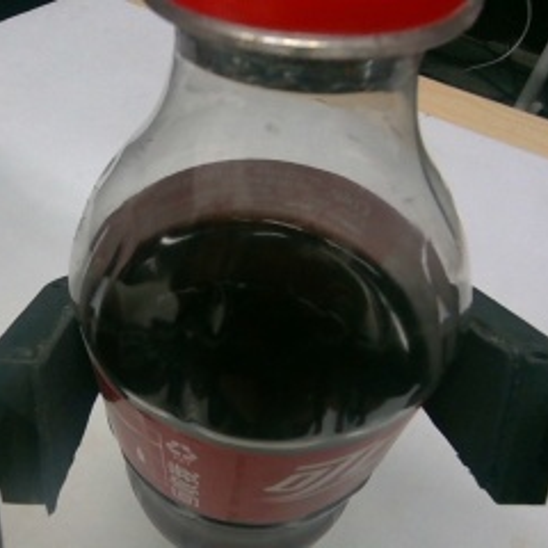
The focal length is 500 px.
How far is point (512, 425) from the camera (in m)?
0.07
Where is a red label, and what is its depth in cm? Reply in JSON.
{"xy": [243, 485], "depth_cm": 7.5}
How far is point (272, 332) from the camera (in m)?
0.06
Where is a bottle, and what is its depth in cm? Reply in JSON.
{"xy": [270, 284], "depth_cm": 6.4}
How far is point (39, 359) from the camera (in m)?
0.07
